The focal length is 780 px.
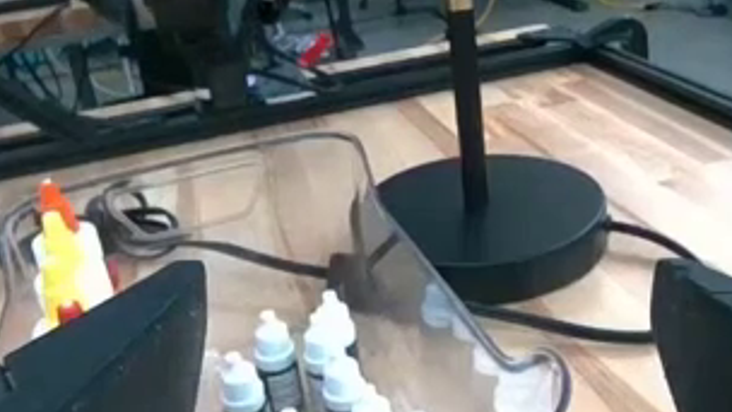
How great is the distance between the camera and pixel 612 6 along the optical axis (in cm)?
409.8

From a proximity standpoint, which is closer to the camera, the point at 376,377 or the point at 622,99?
the point at 376,377

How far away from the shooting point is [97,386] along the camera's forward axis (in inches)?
2.84

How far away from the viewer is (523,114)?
686 mm

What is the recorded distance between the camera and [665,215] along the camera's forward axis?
486 mm

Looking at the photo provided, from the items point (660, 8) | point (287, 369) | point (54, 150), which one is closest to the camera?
point (287, 369)

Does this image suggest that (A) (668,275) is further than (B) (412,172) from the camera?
No

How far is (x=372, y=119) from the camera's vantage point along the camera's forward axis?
0.73m

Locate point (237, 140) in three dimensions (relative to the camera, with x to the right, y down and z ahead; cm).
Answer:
(-12.0, -6.1, 73.7)

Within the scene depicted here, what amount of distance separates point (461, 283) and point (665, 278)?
0.32 metres

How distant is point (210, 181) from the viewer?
0.64 m

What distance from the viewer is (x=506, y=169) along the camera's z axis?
521 millimetres

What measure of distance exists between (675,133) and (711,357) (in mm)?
550

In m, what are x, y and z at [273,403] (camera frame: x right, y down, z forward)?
(-0.042, 0.089, 0.359)

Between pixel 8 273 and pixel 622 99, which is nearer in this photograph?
pixel 8 273

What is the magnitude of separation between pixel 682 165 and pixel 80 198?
469mm

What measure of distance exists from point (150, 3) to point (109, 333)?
0.54 meters

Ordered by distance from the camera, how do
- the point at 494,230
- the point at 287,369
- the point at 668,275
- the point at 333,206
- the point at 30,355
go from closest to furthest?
the point at 30,355 < the point at 668,275 < the point at 287,369 < the point at 494,230 < the point at 333,206

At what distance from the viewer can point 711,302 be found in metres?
0.10

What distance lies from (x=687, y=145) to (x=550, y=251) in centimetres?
22.4

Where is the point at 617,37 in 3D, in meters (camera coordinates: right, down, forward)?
(0.259, -0.173, 0.795)

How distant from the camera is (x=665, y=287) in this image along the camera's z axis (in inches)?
4.37

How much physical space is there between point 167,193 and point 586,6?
3806 mm
